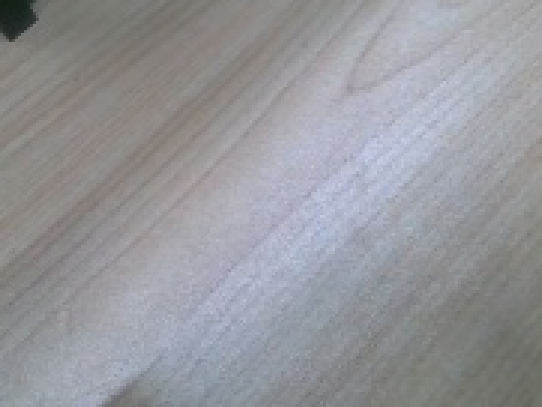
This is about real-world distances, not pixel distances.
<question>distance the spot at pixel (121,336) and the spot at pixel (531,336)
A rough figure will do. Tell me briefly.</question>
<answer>Around 7 cm.</answer>
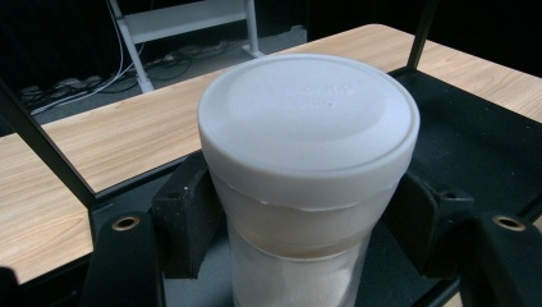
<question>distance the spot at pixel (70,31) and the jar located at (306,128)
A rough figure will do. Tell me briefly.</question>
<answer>Around 193 cm.</answer>
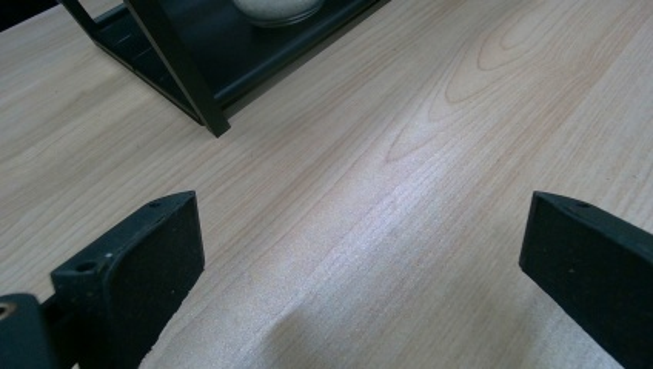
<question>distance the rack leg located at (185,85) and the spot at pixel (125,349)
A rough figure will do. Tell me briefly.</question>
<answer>Around 12 cm.</answer>
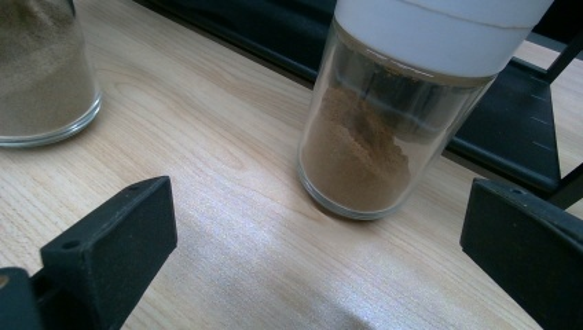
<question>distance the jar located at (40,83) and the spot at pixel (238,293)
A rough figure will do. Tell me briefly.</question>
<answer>Around 12 cm.</answer>
